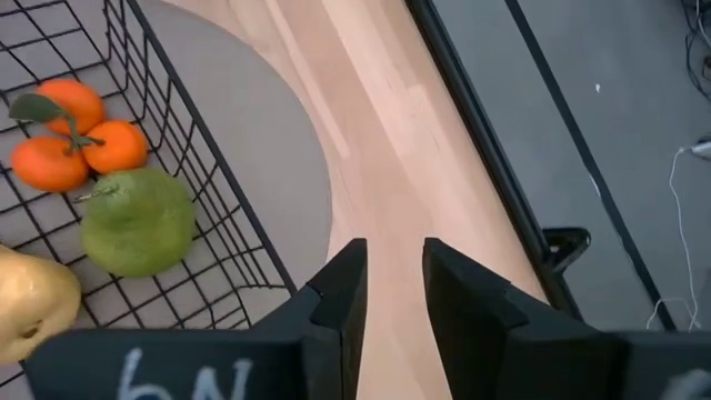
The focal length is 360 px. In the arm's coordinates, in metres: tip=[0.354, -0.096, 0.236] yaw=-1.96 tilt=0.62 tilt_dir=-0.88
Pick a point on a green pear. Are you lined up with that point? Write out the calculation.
Green pear: pixel (138, 220)
Where the gripper would land if it went straight down: (282, 261)
Gap right in the image ≈ -0.104 m
Gap up in the image ≈ 0.025 m
Image right, in the arm's axes = (cos(yaw), sin(yaw)) = (cos(-1.96), sin(-1.96)) = (-0.379, -0.925)
Image up, in the arm's axes = (-sin(yaw), cos(yaw)) = (0.925, -0.379)
Move = gap right * image right + gap up * image up = -0.104 * (-0.379, -0.925) + 0.025 * (0.925, -0.379) = (0.063, 0.087) m
Goal = tip + move = (0.354, -0.096) + (0.063, 0.087) = (0.417, -0.009) m
Length of the move = sqrt(0.063^2 + 0.087^2) = 0.107 m
Lined up (within 0.02 m)? 0.107 >= 0.02, so no
